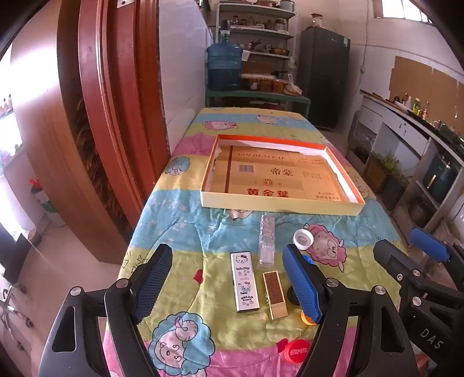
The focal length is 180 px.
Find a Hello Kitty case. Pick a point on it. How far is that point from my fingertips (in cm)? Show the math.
Where the fingertips would meet: pixel (228, 245), depth ≈ 13.1 cm
Hello Kitty case: pixel (245, 292), depth ≈ 18.4 cm
Forward = object depth - fingertip depth = 18.4 - 13.1 = 5.3 cm
Right of the fingertips ≈ 2.0 cm
Down from the fingertips ≈ 7.2 cm
Distance = √(forward² + right² + down²) = √(5.3² + 2.0² + 7.2²) = 9.2 cm
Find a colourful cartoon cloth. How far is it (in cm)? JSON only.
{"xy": [194, 333], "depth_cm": 15.2}
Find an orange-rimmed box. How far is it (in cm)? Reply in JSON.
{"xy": [252, 173], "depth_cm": 35.7}
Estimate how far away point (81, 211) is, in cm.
45.0
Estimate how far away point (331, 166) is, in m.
0.394
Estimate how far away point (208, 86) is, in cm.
114.0
